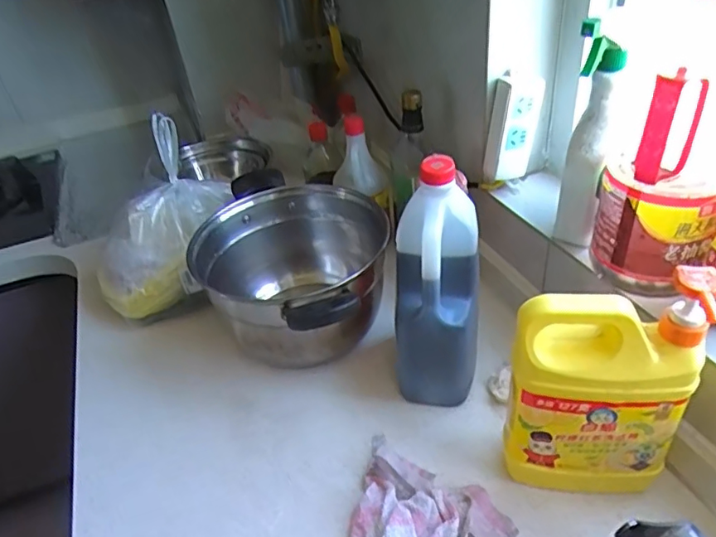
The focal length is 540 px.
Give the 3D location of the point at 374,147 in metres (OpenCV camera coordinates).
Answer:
(0.037, -0.262, 1.172)

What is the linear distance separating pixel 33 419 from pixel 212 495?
1139 millimetres

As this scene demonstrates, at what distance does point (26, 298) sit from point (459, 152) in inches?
43.27

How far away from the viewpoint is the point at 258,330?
654 mm

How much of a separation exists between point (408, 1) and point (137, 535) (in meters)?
0.95

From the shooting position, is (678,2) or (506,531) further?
(678,2)

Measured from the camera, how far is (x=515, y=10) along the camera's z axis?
0.63m

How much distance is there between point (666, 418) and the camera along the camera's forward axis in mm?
460

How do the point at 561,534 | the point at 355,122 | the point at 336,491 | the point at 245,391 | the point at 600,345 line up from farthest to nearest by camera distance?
the point at 355,122
the point at 245,391
the point at 336,491
the point at 561,534
the point at 600,345

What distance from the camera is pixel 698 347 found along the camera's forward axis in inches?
16.77

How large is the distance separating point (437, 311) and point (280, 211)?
40.5 cm

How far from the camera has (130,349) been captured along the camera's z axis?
0.87 meters

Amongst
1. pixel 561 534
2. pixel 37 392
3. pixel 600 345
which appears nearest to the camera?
pixel 600 345

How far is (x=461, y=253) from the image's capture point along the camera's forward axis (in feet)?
1.88

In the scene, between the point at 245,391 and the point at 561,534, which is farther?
the point at 245,391

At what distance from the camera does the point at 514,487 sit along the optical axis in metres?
0.55

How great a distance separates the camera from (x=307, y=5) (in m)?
1.07

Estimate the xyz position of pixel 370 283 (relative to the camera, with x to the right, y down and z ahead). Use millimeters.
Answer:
(15, 18, 660)

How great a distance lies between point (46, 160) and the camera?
7.830ft

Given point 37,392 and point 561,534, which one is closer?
point 561,534

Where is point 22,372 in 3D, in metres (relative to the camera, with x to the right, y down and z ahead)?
(-0.861, 0.267, 1.392)

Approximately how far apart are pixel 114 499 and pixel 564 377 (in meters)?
0.51

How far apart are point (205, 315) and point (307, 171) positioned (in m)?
0.34
